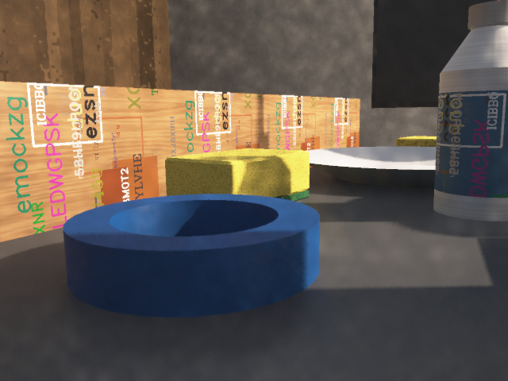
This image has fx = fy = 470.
Could you estimate how far the point at (421,92) is from the camera in meters?
0.99

Can you tell how far the point at (474,148) is from the camera in meters?
0.29

Work out which of the point at (94,22) and the sponge at (240,173) is closer to the camera.
sponge at (240,173)

How far away from the viewer does the point at (429,109) sit in meters?
3.21

Give me the depth of the point at (344,0). In meters, please.
3.36

